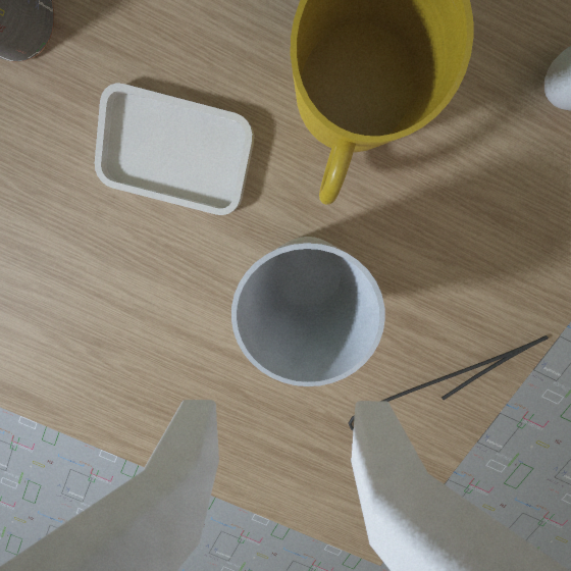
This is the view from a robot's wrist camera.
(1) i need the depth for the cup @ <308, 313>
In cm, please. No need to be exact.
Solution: Roughly 30 cm.
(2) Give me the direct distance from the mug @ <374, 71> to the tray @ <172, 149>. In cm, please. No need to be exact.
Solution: Around 15 cm.
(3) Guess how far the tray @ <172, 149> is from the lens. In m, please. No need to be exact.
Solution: I'd estimate 0.28 m.
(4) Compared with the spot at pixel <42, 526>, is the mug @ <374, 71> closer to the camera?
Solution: yes
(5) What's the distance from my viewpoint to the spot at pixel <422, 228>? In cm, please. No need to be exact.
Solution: It's 29 cm away.
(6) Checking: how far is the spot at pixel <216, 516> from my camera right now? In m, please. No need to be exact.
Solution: It's 1.36 m away.
